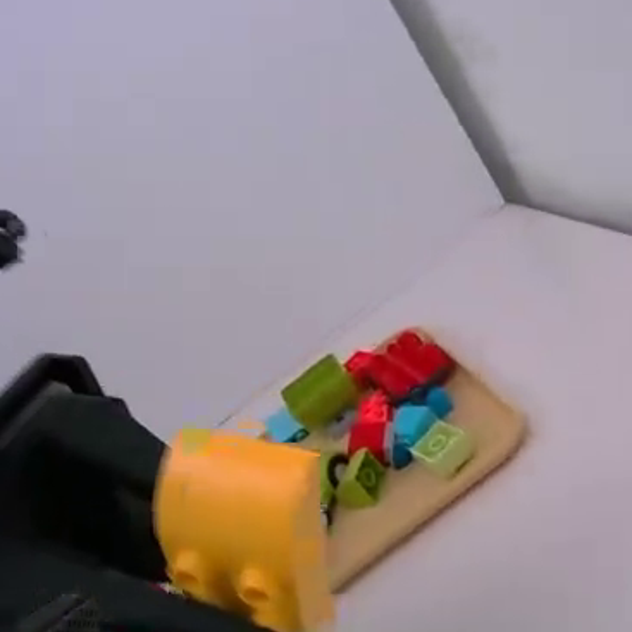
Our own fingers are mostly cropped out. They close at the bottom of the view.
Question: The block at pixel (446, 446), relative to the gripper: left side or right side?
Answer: Right.

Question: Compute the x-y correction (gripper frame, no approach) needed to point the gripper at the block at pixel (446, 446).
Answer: 2.7 cm right, then 17.8 cm down.

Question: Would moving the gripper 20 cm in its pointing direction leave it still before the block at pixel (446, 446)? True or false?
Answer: true

